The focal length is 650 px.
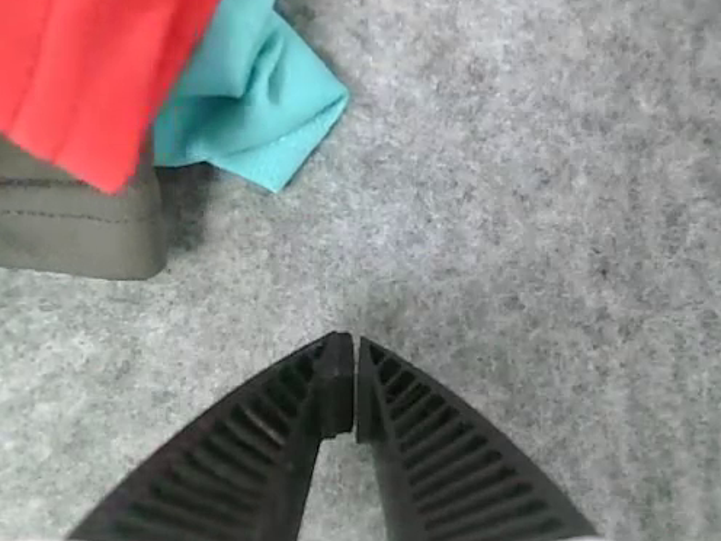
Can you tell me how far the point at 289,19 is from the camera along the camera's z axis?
143mm

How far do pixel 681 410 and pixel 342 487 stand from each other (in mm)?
71

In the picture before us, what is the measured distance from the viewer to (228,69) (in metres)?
0.116

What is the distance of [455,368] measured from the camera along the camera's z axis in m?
0.135

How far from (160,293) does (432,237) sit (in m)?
0.058

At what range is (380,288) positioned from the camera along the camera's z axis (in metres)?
0.138

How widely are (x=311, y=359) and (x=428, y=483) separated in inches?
1.49

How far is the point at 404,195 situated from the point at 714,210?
6.6cm

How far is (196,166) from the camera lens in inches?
5.57

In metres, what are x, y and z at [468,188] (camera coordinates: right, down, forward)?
(0.023, -0.018, 0.138)

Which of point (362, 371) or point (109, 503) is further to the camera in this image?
point (362, 371)

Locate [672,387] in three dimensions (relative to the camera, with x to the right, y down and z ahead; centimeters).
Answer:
(6.4, 2.4, 13.2)

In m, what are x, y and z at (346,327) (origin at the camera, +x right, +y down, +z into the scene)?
(-0.003, 0.012, 0.138)

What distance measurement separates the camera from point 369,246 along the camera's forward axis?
0.454 feet

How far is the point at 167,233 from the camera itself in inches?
5.54

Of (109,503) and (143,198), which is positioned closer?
(109,503)

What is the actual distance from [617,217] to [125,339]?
10.6 centimetres

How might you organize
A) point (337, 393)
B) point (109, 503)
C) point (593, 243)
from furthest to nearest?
point (593, 243)
point (337, 393)
point (109, 503)

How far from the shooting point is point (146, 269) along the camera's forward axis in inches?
5.03

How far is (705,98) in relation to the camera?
13.7 cm

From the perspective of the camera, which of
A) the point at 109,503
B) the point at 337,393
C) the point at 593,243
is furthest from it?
the point at 593,243

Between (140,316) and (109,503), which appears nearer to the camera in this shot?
(109,503)

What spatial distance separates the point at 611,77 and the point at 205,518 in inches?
4.61
